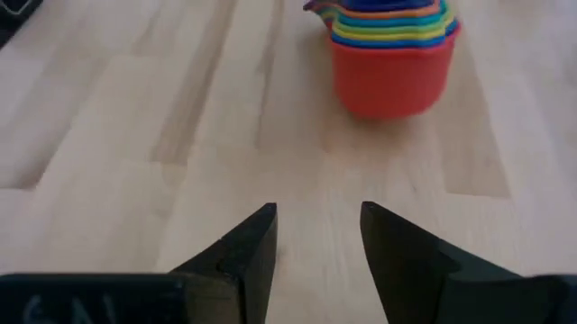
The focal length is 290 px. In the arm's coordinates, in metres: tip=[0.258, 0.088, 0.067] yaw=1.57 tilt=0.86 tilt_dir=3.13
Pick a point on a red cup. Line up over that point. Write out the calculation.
Red cup: pixel (389, 76)
Going straight down, the gripper lands at: (306, 259)
Gap right in the image ≈ 0.052 m
Gap up in the image ≈ 0.102 m
Image right, in the arm's axes = (cos(yaw), sin(yaw)) = (cos(1.57), sin(1.57)) = (0.001, 1.000)
Image up, in the arm's axes = (-sin(yaw), cos(yaw)) = (-1.000, 0.001)
Move = gap right × image right + gap up × image up = 0.052 × (0.001, 1.000) + 0.102 × (-1.000, 0.001) = (-0.102, 0.052) m
Target = tip + move = (0.258, 0.088) + (-0.102, 0.052) = (0.156, 0.140) m
Distance to move = √((-0.102)² + 0.052²) = 0.114 m
Already lined up (within 0.02 m)? 0.114 ≥ 0.02, so no
